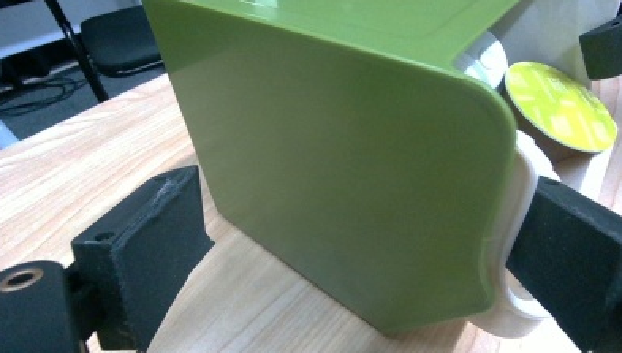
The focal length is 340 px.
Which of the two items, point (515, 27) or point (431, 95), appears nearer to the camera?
point (431, 95)

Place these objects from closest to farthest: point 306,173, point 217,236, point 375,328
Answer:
1. point 306,173
2. point 375,328
3. point 217,236

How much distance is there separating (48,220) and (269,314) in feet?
0.521

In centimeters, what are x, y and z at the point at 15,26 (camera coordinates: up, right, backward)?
(62.2, -122.2, -142.7)

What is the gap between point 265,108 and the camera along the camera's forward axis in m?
0.115

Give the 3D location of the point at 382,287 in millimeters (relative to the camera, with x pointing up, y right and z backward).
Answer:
(-42, 27, -129)

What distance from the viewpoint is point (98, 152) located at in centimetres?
26.5

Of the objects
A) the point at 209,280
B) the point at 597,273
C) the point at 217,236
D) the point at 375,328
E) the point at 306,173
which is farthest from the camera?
the point at 217,236

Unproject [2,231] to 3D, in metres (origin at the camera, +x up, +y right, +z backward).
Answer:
(-0.034, -0.189, -0.212)

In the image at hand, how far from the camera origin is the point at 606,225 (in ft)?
0.200

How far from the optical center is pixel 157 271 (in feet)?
0.247

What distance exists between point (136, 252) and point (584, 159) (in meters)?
0.174

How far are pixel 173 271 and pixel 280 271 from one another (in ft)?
0.348

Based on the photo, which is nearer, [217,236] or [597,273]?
[597,273]

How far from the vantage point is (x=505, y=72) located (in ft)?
0.507

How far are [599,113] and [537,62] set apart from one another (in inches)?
1.43

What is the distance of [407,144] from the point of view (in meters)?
0.083

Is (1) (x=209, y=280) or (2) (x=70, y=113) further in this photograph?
(2) (x=70, y=113)

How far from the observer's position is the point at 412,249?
104mm

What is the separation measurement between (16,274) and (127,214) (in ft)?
0.066

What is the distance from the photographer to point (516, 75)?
0.155 meters

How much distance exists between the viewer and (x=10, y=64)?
1548 millimetres

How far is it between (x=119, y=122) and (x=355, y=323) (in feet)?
0.833
